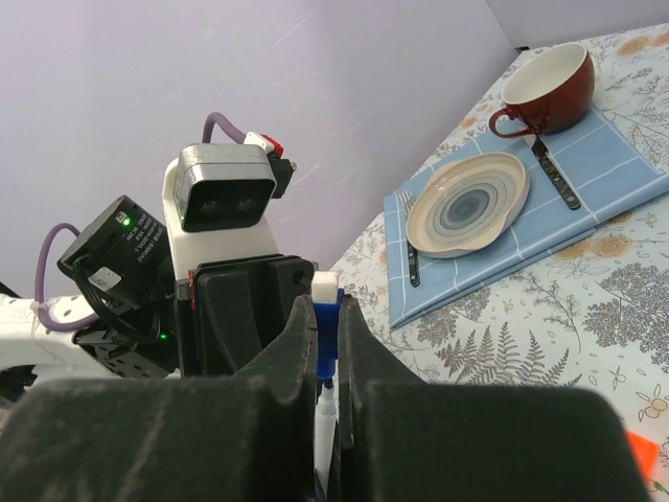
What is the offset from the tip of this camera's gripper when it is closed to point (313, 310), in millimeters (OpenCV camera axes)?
(-6, -2, -19)

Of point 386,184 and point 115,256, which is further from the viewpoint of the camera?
point 386,184

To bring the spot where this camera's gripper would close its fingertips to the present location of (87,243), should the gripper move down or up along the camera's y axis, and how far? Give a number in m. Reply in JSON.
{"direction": "up", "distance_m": 0.026}

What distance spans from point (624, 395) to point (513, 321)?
0.126 m

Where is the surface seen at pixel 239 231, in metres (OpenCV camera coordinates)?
(-0.051, -0.013, 0.219)

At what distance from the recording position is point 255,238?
224 mm

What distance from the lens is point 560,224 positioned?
46.0 cm

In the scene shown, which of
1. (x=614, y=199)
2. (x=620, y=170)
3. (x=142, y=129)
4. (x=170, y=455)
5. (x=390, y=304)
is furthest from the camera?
(x=142, y=129)

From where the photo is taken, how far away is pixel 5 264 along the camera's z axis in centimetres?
61.6

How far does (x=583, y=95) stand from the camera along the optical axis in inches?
20.33

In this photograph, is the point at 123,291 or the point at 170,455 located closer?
the point at 170,455

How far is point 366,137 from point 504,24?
1.172 feet

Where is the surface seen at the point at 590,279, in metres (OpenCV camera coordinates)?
(0.253, 0.024, 0.403)

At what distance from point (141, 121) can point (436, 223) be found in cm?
47.6

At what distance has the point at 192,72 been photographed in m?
0.632

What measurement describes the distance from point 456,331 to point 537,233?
0.148m

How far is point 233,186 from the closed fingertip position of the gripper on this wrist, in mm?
78

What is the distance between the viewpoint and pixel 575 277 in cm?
41.6

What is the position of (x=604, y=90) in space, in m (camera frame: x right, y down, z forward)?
(0.373, -0.228, 0.561)

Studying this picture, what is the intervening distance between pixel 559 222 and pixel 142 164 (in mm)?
597

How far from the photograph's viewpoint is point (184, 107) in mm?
642

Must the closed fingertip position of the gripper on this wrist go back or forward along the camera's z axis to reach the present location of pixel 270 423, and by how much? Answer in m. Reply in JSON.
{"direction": "back", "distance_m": 0.104}

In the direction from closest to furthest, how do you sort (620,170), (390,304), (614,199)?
(614,199), (620,170), (390,304)

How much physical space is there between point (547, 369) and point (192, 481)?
415mm

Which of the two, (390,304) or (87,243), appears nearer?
(87,243)

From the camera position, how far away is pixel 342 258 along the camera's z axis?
30.16 inches

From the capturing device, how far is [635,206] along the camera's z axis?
0.408 meters
